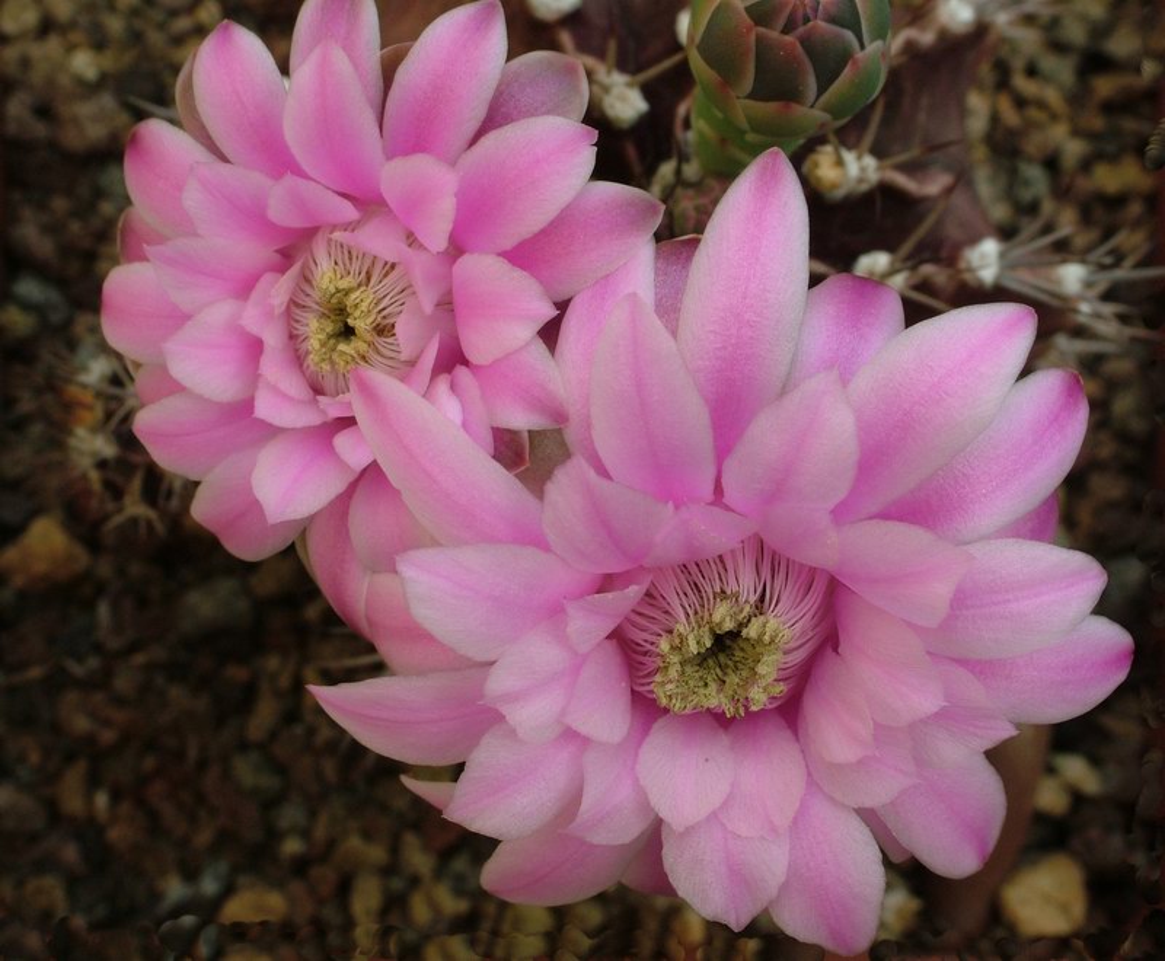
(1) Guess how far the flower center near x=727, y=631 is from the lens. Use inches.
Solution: roughly 5.7 inches
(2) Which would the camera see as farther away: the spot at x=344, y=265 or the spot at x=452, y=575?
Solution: the spot at x=344, y=265
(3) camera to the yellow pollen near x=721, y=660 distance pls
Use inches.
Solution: roughly 5.7 inches
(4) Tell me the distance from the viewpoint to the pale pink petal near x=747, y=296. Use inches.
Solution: roughly 5.3 inches
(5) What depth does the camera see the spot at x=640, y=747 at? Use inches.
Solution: roughly 5.6 inches
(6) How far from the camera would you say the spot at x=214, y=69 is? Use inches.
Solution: roughly 5.9 inches
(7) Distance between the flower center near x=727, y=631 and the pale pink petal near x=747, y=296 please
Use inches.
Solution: roughly 1.1 inches
